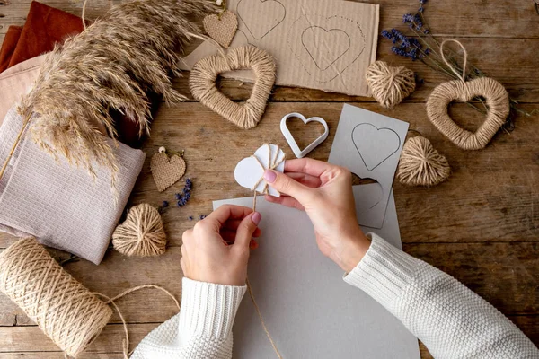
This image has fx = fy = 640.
[request] Can I get the width of the knitted cuff seen at (383, 271)? A rough figure will do. Tell me briefly.
[reply] Roughly 7 cm.
[request] Can I get the width of the cut paper scrap seen at (369, 153)? A rough figure will do. Tell me briefly.
[reply] Roughly 10 cm.
[request] how long the cut paper scrap seen at (369, 153) in real life
A rough figure will do. Tell me briefly.
[reply] Around 17 cm long.
[request] Estimate the distance between the camera and the knitted cuff seen at (383, 271). A rough figure will do. Tell me briefly.
[reply] About 79 cm.
